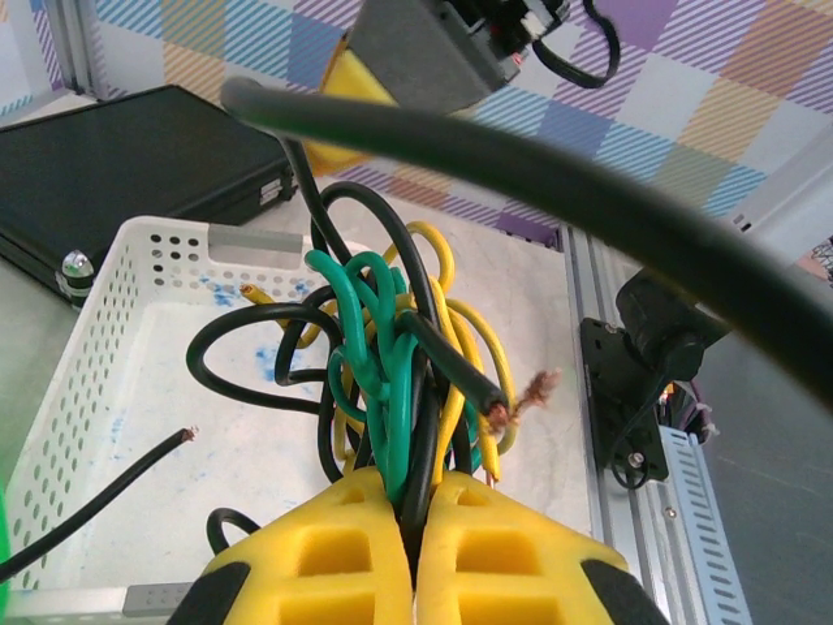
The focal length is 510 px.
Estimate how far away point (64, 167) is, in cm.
46.8
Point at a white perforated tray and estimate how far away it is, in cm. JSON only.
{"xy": [122, 391], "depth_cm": 39.5}
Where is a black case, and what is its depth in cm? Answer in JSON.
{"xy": [160, 152], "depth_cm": 52.3}
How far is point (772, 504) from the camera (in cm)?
48.8
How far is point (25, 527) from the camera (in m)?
0.265
